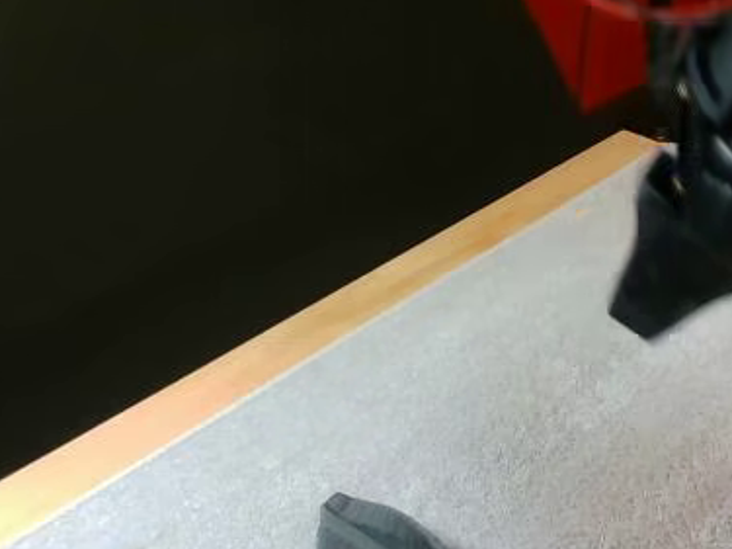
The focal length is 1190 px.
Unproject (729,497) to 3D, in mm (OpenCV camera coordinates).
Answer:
(192, 118, 619)

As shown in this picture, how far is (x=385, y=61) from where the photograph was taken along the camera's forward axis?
1270 mm

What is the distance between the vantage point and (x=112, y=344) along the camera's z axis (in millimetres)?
1182

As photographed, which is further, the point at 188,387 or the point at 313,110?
the point at 313,110

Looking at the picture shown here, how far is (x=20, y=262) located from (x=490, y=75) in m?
0.572

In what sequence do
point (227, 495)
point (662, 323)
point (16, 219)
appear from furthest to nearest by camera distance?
1. point (16, 219)
2. point (227, 495)
3. point (662, 323)

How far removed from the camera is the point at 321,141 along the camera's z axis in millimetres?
1253

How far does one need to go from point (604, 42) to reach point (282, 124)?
1.581ft

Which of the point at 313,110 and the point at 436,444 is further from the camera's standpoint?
the point at 313,110

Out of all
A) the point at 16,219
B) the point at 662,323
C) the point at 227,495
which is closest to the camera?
the point at 662,323

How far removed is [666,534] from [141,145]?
0.689 meters

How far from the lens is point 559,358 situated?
0.737 metres

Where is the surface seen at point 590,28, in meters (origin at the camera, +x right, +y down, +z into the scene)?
(0.273, -0.299, 1.453)

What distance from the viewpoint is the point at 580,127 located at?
1.505m

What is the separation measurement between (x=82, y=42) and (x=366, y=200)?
0.374 m

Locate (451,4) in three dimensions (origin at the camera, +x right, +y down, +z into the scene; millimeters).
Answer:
(93, -292, 1302)

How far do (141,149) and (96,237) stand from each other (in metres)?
0.093

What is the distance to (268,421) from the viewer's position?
2.411 feet

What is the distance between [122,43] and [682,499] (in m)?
0.685

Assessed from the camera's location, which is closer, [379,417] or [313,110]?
[379,417]

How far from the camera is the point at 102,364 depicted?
3.878ft

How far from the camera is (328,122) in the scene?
125.1cm

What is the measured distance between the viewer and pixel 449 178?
1383 mm
